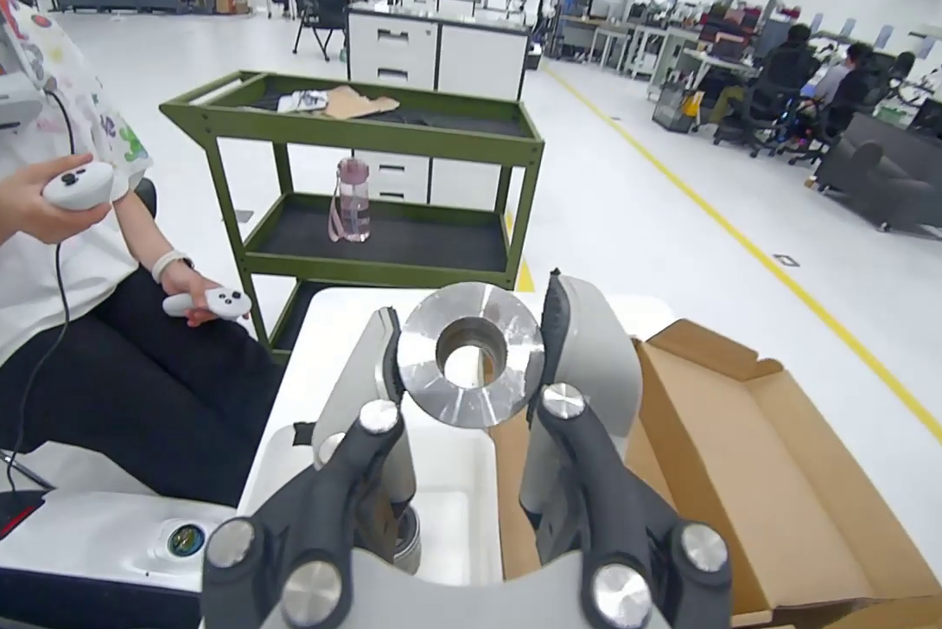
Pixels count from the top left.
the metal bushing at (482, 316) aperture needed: 4.1 centimetres.
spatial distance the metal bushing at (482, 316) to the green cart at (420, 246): 103.9 centimetres.
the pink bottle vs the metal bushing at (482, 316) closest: The metal bushing.
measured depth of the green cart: 112.6 centimetres.
